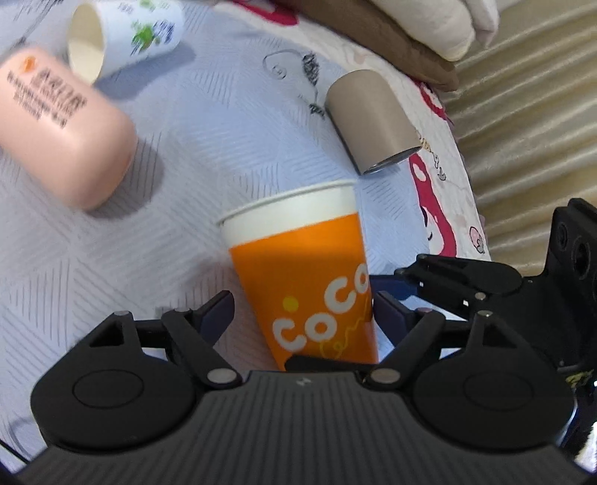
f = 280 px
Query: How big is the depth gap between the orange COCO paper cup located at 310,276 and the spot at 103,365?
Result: Approx. 77mm.
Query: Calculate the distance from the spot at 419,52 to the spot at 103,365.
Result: Approx. 731mm.
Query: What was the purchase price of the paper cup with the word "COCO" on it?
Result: The price of the cup cannot be determined from the photo.
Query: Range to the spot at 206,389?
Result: Approx. 58mm.
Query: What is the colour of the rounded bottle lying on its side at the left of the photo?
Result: Pale pink
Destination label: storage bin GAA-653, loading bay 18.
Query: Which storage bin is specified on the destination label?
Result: GAA-653
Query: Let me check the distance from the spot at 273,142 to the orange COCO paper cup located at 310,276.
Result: Approx. 150mm.
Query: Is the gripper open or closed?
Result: Open, with its fingers apart around a cup
